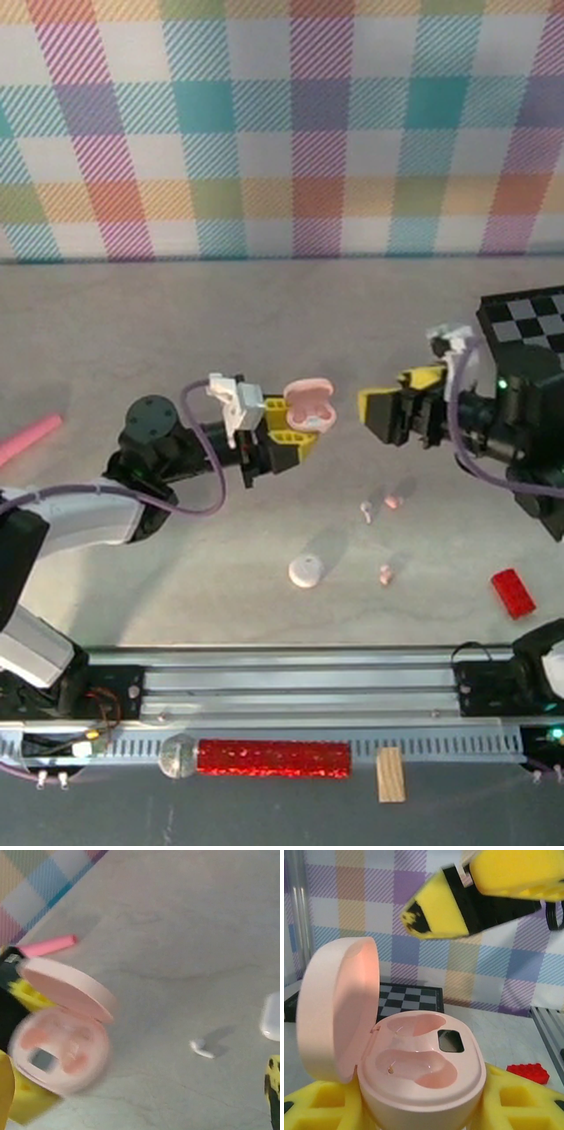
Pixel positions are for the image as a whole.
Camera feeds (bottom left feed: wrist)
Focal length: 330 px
(1) Tell me the along-axis distance from the gripper's tips to the white bud @ <199, 1047>.
(A) 22.8 cm (B) 2.9 cm (C) 11.4 cm (D) 5.7 cm
Solution: (A) 22.8 cm
(2) Side of the white bud @ <199, 1047> with respect to the end effector: left or right?
(A) left (B) right
Solution: (B) right
